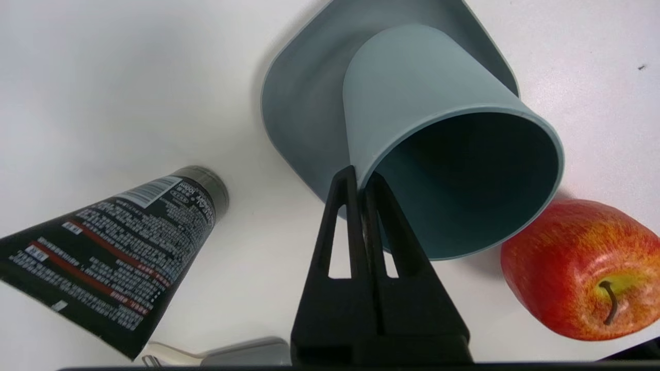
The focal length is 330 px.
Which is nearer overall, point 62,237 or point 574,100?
point 62,237

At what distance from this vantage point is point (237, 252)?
26.7 cm

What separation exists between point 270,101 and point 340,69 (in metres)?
0.052

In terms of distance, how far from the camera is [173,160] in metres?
0.248

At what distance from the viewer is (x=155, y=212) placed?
0.189 m

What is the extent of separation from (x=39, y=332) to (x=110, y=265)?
253 millimetres

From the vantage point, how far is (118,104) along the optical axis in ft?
0.784

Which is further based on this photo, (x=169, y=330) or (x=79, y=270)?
(x=169, y=330)

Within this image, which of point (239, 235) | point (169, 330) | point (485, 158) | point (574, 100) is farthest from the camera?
point (169, 330)

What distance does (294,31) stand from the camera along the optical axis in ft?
0.692

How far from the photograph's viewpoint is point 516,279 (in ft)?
0.658

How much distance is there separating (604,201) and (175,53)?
1.012ft

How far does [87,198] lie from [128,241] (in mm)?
134

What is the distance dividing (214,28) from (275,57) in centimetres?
4.7

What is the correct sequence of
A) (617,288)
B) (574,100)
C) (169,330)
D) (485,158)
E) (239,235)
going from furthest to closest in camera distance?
(169,330)
(239,235)
(574,100)
(617,288)
(485,158)

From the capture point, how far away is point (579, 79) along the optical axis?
20.2cm

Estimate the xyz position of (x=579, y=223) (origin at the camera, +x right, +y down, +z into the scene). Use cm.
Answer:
(13.6, 2.0, 17.9)

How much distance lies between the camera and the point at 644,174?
215 mm

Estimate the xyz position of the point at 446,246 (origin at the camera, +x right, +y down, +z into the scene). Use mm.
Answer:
(45, 23, 127)

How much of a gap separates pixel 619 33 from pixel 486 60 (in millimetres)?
79

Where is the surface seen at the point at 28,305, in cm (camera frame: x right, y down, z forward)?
(-28.0, 11.0, 30.6)

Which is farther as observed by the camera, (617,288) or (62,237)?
(617,288)

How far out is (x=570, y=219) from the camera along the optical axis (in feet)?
0.604
